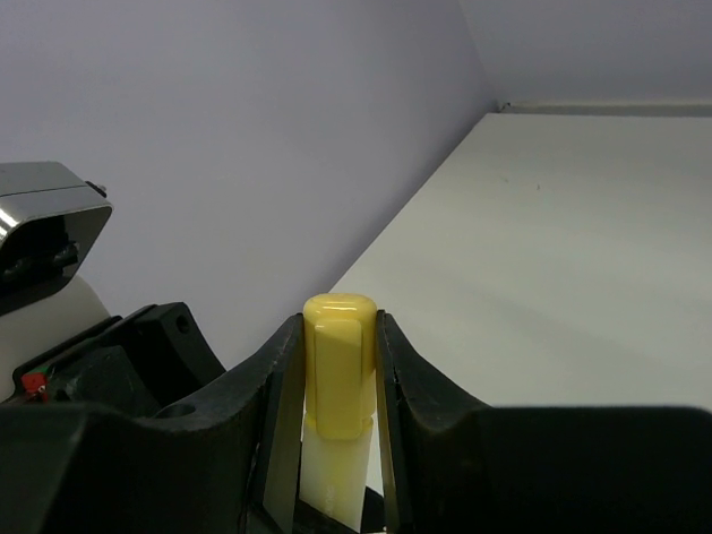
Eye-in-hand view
### Depth estimate for pixel (x=591, y=379), please. Use meters.
0.367 m

### the yellow cap at (x=341, y=369) or pixel (x=69, y=45) nearer to camera
The yellow cap at (x=341, y=369)

### Looking at this photo, is pixel (x=68, y=367) or pixel (x=327, y=231) farther from where the picture was taken?
Pixel (x=327, y=231)

### Tell me the distance from the camera to pixel (x=248, y=157). Use meters.
0.543 m

### Checking: how far is pixel (x=474, y=315) from my camera right now? Use meters.
0.473 m

